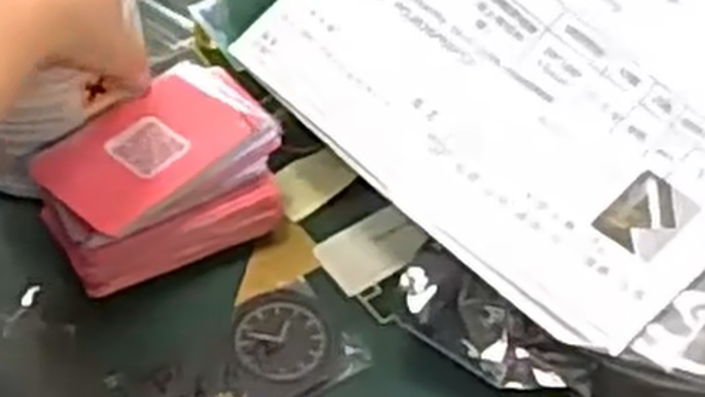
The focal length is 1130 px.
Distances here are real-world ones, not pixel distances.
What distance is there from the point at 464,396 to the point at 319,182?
12.3 centimetres

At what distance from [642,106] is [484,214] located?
0.084 m

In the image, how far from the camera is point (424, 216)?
17.78 inches

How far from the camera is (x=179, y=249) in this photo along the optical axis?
1.569 feet

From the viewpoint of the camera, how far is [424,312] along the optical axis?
447 mm

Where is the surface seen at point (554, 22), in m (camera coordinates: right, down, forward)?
(0.085, -0.075, 0.483)

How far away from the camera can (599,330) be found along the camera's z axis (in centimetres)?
41.7

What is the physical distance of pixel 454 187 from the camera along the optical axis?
0.456 metres

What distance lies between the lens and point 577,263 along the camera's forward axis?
435 millimetres

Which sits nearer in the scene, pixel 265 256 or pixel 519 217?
pixel 519 217

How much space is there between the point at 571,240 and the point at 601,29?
0.098 metres

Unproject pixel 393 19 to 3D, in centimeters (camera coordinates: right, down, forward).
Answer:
(1.8, -7.7, 48.8)

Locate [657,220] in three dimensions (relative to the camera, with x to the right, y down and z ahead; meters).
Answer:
(0.120, 0.009, 0.446)

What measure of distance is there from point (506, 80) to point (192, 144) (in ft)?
0.440

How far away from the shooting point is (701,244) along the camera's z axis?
1.438 ft

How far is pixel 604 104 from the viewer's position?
0.472m

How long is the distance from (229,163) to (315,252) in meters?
0.061

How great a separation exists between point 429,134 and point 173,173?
10.7 centimetres

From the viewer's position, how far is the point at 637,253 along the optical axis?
437mm
